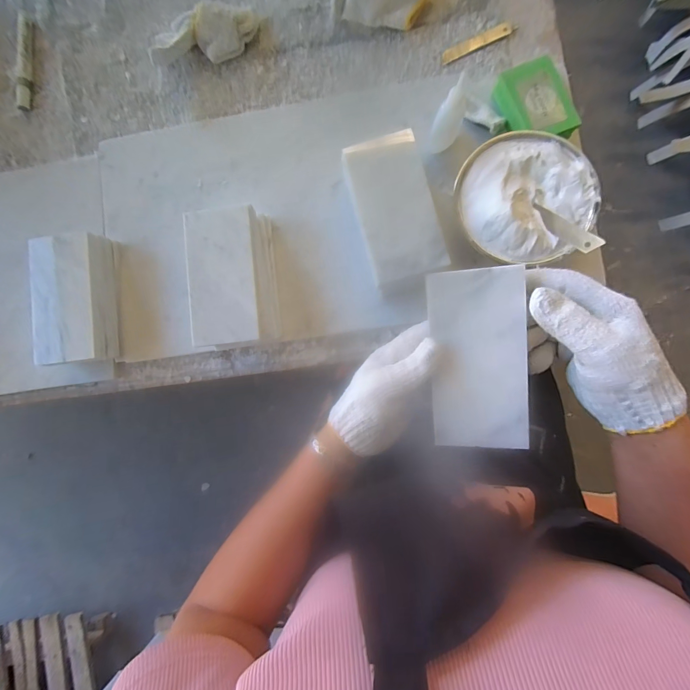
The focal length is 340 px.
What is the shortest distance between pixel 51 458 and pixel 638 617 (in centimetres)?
156.3

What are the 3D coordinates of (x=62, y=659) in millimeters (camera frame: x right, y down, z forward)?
(-792, 882, 966)

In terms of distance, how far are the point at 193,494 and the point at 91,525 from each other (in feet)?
1.087

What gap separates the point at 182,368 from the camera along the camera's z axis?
17.77 inches

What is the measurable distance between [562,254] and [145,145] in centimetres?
53.6

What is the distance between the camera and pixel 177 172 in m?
0.454

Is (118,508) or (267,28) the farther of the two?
(118,508)

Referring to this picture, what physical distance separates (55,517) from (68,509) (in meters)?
0.039

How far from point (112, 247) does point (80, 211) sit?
0.082 m

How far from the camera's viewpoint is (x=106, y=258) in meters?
0.434

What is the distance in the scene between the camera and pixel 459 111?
36.9cm

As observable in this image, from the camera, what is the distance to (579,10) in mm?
1112

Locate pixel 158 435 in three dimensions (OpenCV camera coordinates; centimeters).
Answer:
(-69.3, 33.7, 128.1)

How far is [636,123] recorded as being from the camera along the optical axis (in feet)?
3.850

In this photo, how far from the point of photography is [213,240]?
38.6 cm

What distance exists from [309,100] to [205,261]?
0.262 meters

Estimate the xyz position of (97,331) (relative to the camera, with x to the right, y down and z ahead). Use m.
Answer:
(-0.292, -0.015, 0.407)

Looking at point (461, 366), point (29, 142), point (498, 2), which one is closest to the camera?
point (461, 366)

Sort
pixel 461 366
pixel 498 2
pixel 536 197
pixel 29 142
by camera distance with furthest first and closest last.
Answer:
pixel 29 142 > pixel 498 2 > pixel 536 197 > pixel 461 366

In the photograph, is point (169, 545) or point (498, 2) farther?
point (169, 545)

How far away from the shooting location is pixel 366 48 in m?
0.451

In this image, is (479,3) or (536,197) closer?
(536,197)

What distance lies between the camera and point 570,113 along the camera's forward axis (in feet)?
1.259
